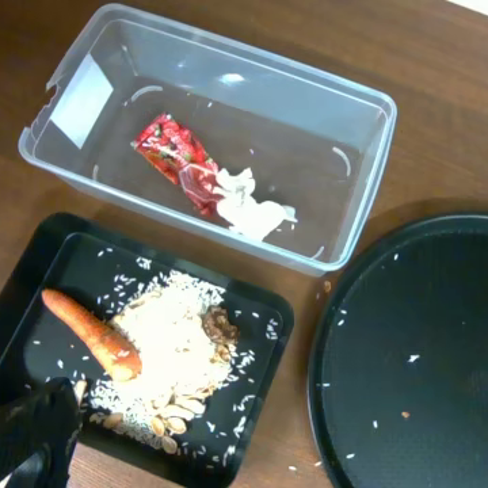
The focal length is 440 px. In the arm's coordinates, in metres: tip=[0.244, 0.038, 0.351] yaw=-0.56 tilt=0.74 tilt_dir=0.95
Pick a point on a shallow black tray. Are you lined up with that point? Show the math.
Shallow black tray: at (3, 338)
Going straight down, the gripper lands at: (273, 379)
Error right in the picture ≈ -0.267 m
Error up in the picture ≈ 0.036 m
Picture right, in the arm's axes = (cos(yaw), sin(yaw)) = (cos(-0.56), sin(-0.56)) = (0.847, -0.531)
Picture up, in the arm's axes = (-sin(yaw), cos(yaw)) = (0.531, 0.847)
Move = error right × picture right + error up × picture up = -0.267 × (0.847, -0.531) + 0.036 × (0.531, 0.847) = (-0.207, 0.172) m
Target = tip + move = (0.244, 0.038) + (-0.207, 0.172) = (0.037, 0.210) m
Length of the move = √((-0.207)² + 0.172²) = 0.269 m
Lined up (within 0.02 m)? 0.269 ≥ 0.02, so no
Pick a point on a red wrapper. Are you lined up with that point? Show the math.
Red wrapper: at (172, 147)
Going straight down, the gripper lands at: (273, 379)
Error right in the picture ≈ -0.118 m
Error up in the picture ≈ 0.248 m
Picture right, in the arm's axes = (cos(yaw), sin(yaw)) = (cos(-0.56), sin(-0.56)) = (0.847, -0.531)
Picture up, in the arm's axes = (-sin(yaw), cos(yaw)) = (0.531, 0.847)
Move = error right × picture right + error up × picture up = -0.118 × (0.847, -0.531) + 0.248 × (0.531, 0.847) = (0.032, 0.273) m
Target = tip + move = (0.244, 0.038) + (0.032, 0.273) = (0.276, 0.311) m
Length of the move = √(0.032² + 0.273²) = 0.275 m
Lined up (within 0.02 m)? 0.275 ≥ 0.02, so no
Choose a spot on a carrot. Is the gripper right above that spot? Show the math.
Carrot: at (92, 330)
Going straight down, the gripper lands at: (273, 379)
Error right in the picture ≈ -0.175 m
Error up in the picture ≈ 0.045 m
Picture right, in the arm's axes = (cos(yaw), sin(yaw)) = (cos(-0.56), sin(-0.56)) = (0.847, -0.531)
Picture up, in the arm's axes = (-sin(yaw), cos(yaw)) = (0.531, 0.847)
Move = error right × picture right + error up × picture up = -0.175 × (0.847, -0.531) + 0.045 × (0.531, 0.847) = (-0.124, 0.131) m
Target = tip + move = (0.244, 0.038) + (-0.124, 0.131) = (0.120, 0.169) m
Length of the move = √((-0.124)² + 0.131²) = 0.180 m
Lined up (within 0.02 m)? 0.180 ≥ 0.02, so no
